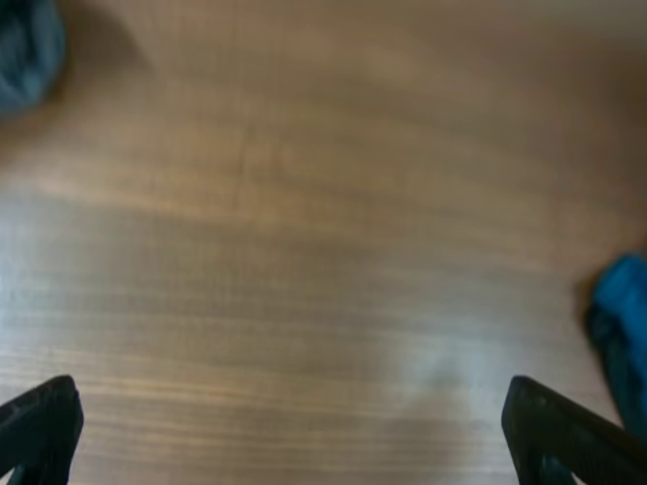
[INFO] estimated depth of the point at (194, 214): 0.376 m
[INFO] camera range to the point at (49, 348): 0.308 m
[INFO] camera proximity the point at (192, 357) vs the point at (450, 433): The point at (192, 357)
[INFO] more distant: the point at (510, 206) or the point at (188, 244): The point at (510, 206)
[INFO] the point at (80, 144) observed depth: 0.357 m
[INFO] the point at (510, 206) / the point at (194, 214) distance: 0.349 m
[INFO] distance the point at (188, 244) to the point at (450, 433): 0.290 m
